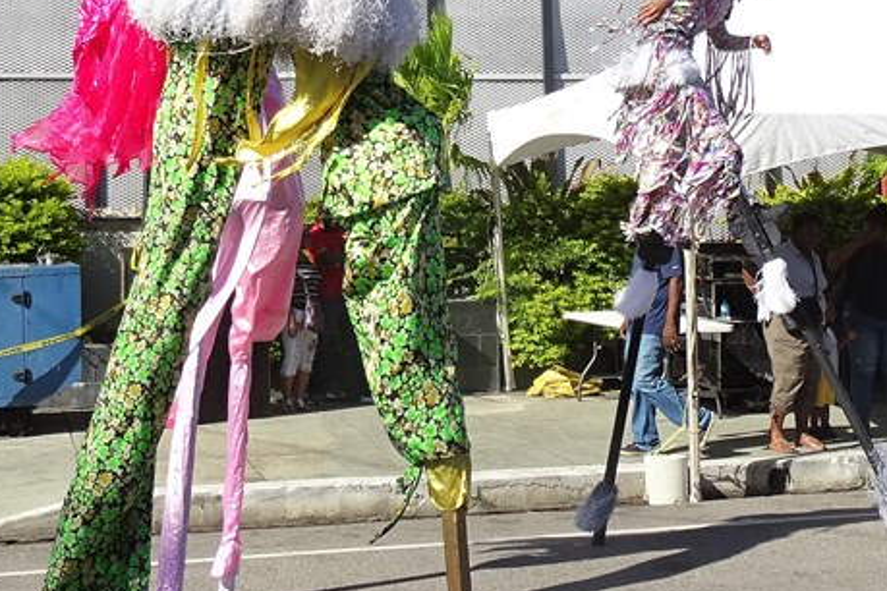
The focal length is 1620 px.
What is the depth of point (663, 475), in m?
9.008
